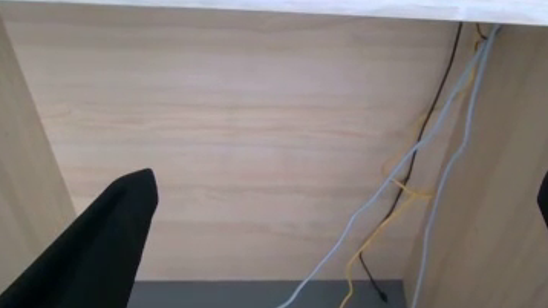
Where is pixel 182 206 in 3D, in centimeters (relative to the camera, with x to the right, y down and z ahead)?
(-18.7, 11.1, 109.7)

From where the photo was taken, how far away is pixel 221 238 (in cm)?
116.6

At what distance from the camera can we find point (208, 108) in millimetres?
935

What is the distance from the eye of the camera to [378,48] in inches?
33.42

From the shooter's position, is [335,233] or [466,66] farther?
[335,233]

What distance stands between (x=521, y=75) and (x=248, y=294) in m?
0.80

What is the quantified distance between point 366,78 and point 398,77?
2.15 inches

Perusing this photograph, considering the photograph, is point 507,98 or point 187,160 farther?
point 187,160

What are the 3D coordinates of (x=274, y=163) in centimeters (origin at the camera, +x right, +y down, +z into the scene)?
(0.4, 2.0, 101.6)

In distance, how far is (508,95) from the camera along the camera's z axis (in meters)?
0.75

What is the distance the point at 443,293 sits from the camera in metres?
0.98

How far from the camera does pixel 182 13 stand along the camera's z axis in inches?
32.45

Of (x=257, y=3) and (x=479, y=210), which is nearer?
(x=257, y=3)

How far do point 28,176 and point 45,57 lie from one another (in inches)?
7.74

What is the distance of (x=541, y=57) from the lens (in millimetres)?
666

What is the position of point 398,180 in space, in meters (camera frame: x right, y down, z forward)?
(0.253, 0.054, 1.028)

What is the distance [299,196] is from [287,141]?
0.15 m

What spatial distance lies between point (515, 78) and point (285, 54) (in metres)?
0.35

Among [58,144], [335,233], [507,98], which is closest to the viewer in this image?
[507,98]

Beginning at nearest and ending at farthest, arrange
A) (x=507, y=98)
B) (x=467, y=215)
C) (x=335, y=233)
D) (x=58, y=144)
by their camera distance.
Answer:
(x=507, y=98) < (x=467, y=215) < (x=58, y=144) < (x=335, y=233)

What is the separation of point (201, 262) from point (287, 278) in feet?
0.70

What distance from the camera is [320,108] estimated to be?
0.93m

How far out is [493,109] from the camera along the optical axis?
789 millimetres
